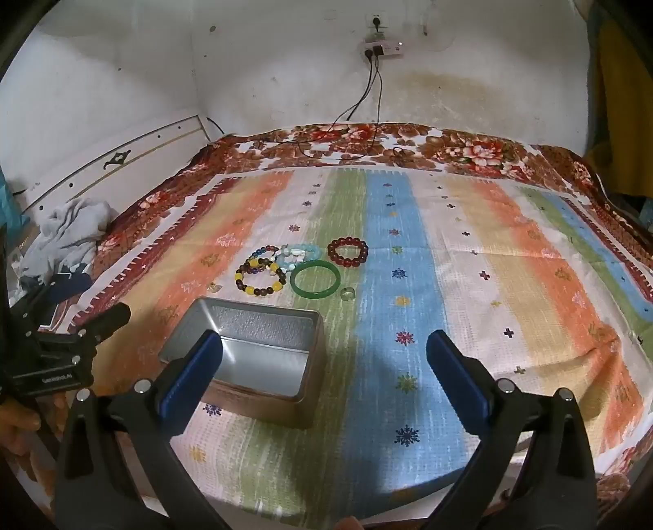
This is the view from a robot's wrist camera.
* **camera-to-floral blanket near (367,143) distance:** 0.920 m
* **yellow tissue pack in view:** NO
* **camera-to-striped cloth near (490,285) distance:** 0.322 m
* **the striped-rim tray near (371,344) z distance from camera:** not visible
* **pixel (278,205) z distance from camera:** 0.576 m
